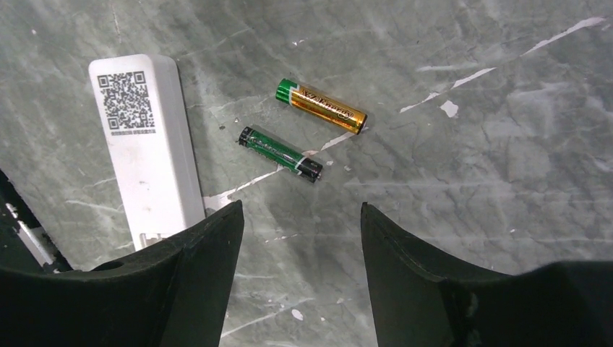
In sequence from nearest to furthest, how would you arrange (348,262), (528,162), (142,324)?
(142,324) → (528,162) → (348,262)

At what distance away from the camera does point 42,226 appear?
21.0 centimetres

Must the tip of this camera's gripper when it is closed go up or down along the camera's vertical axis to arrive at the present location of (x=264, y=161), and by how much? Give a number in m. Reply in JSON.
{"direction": "up", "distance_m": 0.024}

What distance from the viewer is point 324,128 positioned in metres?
0.153

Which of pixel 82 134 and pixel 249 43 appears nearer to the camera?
pixel 249 43

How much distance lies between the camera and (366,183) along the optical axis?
0.157 metres

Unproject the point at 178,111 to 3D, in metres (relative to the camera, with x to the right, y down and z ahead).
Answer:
(-0.066, -0.030, 0.156)

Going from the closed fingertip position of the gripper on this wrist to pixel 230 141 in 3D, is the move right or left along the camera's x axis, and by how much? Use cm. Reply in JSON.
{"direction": "left", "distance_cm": 3.7}

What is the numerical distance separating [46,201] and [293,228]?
0.163 meters

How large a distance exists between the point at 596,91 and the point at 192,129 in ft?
0.606

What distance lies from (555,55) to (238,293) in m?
0.200

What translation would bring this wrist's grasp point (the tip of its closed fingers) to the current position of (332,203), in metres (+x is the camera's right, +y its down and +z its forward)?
(0.016, -0.002, 0.014)

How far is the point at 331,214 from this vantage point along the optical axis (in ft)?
0.541

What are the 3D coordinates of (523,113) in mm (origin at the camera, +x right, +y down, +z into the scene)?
(92, -25, 135)

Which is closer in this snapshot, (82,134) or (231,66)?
(231,66)

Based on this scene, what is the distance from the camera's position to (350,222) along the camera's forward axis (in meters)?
0.164

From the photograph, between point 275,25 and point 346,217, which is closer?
point 275,25

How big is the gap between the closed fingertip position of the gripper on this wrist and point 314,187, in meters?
0.018

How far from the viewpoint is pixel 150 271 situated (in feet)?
0.235

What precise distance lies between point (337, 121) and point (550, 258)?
0.123m

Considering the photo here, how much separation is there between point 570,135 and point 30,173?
29.5 centimetres

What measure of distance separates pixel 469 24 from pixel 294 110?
0.084 meters

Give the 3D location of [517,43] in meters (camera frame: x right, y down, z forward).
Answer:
(0.085, -0.053, 0.128)

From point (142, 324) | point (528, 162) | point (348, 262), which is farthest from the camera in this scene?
point (348, 262)

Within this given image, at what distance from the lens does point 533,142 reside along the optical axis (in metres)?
0.138

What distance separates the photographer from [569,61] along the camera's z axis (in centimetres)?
12.7

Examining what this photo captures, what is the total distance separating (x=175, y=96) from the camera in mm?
152
